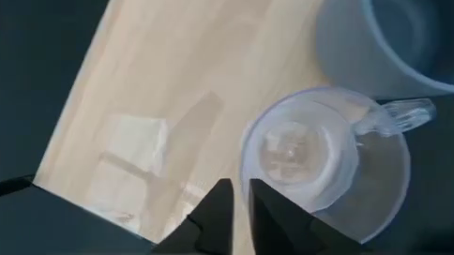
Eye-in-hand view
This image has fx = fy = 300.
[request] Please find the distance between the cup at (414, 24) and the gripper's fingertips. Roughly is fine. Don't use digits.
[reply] Eighteen centimetres
